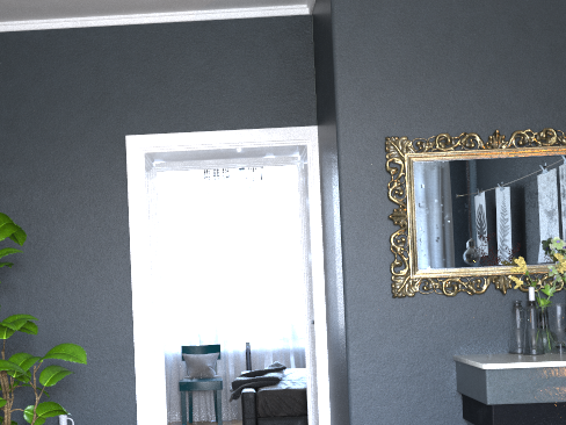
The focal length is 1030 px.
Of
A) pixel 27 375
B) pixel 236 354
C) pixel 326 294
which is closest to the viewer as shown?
pixel 27 375

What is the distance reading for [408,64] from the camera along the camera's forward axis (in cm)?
509

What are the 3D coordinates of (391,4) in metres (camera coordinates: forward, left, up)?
(5.11, -0.51, 1.00)

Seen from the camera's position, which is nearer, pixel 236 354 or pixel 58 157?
pixel 58 157

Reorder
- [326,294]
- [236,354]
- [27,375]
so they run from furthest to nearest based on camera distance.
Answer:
[236,354], [326,294], [27,375]

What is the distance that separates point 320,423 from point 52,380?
69.8 inches

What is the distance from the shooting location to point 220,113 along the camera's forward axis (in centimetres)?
618

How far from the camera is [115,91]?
6.16m

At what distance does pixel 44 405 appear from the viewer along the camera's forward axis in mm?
4849

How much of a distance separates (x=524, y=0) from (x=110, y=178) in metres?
2.52

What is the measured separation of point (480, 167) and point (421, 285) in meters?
0.62

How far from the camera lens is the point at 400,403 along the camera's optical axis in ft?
16.3

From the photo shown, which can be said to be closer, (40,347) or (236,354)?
(40,347)

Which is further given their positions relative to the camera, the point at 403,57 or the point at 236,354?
the point at 236,354

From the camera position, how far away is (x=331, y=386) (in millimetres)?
5888

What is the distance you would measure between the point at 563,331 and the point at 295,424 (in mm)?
3365

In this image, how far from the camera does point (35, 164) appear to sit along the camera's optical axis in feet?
20.0

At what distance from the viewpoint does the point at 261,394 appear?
7.89 metres

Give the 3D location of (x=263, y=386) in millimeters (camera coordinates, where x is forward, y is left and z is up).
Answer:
(8117, 151, -1376)

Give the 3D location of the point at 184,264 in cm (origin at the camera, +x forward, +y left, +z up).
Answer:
(1064, 102, -54)

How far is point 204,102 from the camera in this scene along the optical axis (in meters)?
6.18

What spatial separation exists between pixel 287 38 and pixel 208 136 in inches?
29.5

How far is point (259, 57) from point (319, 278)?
4.46 feet
